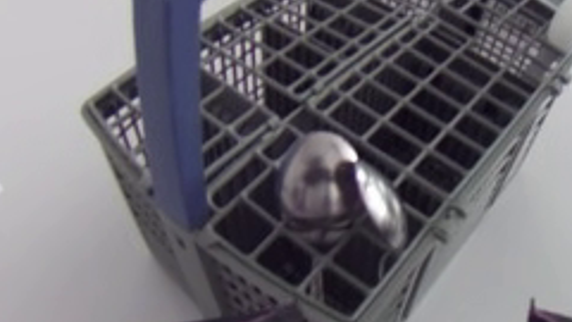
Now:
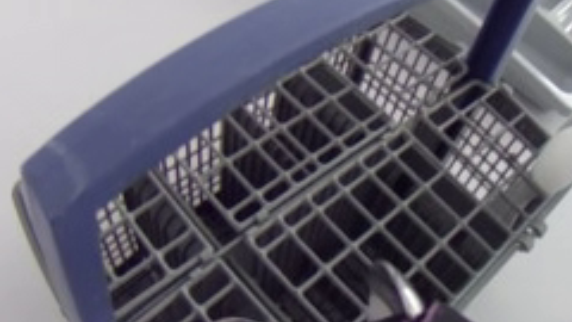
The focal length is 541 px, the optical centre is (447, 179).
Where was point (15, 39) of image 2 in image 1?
[45, 41]
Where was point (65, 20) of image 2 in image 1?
[91, 18]
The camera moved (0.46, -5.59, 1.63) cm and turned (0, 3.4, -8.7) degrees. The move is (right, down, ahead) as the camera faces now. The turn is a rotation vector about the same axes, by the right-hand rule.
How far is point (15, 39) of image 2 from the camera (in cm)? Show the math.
Match in image 1: (45, 41)
Lens distortion: too large to triangulate
Depth by eye: about 31.5 cm
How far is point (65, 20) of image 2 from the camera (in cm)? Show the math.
Match in image 1: (91, 18)
Lens distortion: too large to triangulate
Depth by eye: about 34.2 cm
